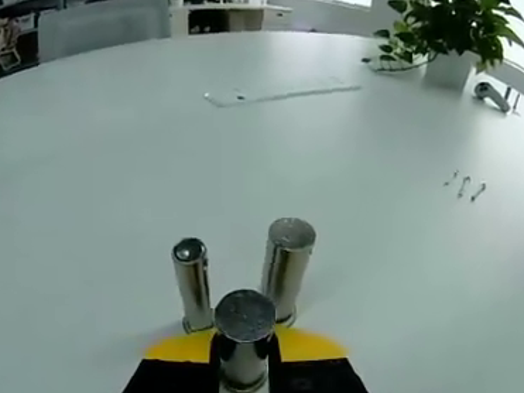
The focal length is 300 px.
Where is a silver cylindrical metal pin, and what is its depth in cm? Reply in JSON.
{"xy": [293, 236], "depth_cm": 11.7}
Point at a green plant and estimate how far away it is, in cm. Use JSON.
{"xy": [447, 17], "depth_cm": 51.2}
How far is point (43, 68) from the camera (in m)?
0.620
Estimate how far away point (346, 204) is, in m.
0.234
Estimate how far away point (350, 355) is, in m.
0.137
